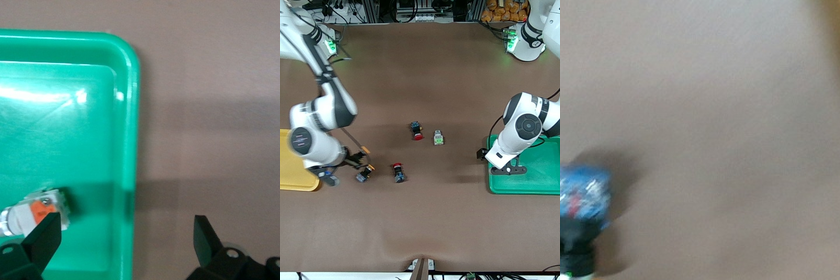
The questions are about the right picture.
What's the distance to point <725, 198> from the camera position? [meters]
0.260

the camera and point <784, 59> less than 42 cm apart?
Yes.

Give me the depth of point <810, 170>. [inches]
10.2

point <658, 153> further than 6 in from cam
Yes.

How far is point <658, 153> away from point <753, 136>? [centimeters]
5.7

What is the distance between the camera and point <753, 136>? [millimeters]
254

